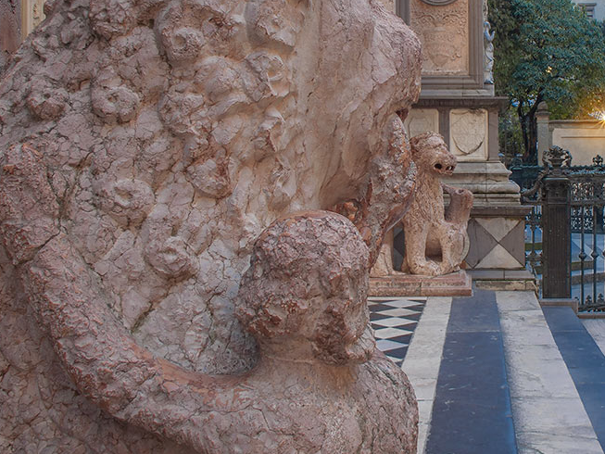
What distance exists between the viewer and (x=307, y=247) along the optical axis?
2.91ft

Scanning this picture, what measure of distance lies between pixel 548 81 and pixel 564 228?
28.9m

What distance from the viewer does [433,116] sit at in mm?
6785

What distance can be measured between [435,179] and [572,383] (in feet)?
8.05

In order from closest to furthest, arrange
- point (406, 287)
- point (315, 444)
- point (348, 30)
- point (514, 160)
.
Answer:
point (315, 444)
point (348, 30)
point (406, 287)
point (514, 160)

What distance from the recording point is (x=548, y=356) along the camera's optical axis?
4207 mm

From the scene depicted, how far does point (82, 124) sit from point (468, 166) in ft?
19.9

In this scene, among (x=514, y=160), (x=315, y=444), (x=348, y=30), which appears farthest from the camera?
(x=514, y=160)

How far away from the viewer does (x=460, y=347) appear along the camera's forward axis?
168 inches

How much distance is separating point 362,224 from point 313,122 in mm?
258

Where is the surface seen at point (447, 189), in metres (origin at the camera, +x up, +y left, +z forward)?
(0.32, -1.22, 6.19)

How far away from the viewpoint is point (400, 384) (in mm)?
1047

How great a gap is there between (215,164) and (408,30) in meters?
0.52

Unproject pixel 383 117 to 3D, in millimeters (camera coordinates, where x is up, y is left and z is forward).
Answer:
(187, -138, 1259)

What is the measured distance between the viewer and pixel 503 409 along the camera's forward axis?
318cm

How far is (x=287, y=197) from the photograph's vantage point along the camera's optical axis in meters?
1.12

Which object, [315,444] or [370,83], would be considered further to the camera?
[370,83]

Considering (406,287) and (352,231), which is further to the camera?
(406,287)

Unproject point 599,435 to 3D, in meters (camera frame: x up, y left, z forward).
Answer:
(-0.90, -1.28, 3.13)

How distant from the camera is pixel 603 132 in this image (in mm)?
25498

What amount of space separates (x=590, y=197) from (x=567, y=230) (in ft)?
1.82

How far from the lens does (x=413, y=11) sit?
22.5 feet
